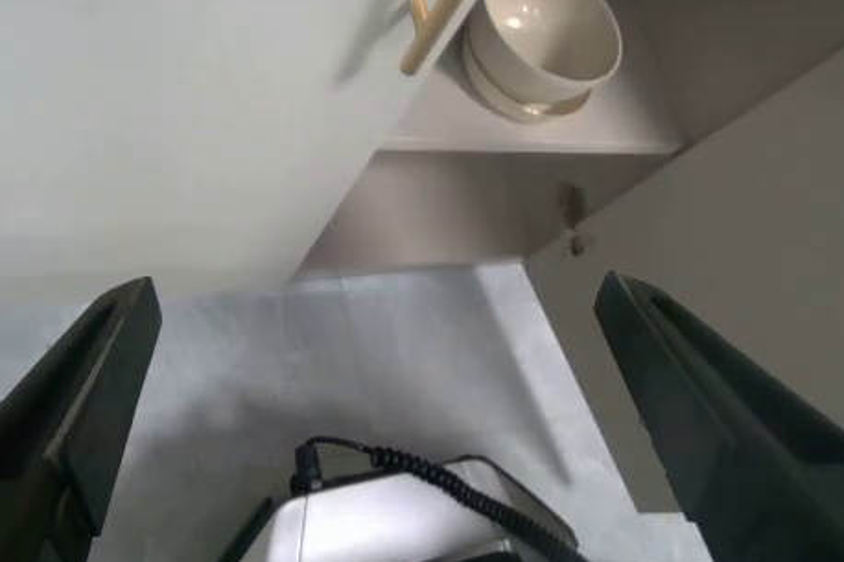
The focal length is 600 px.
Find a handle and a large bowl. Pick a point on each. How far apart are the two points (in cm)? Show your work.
Handle: at (432, 19), depth ≈ 31.2 cm
Large bowl: at (546, 35), depth ≈ 59.5 cm
Offset in the image plane ≈ 20.5 cm
Depth offset = 59.5 - 31.2 = 28.3 cm
Total distance = √(offset in the image plane² + depth offset²) = √(20.5² + 28.3²) = 34.9 cm
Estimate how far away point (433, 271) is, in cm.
96.7
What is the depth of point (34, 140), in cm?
35.7
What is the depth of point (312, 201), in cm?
53.2
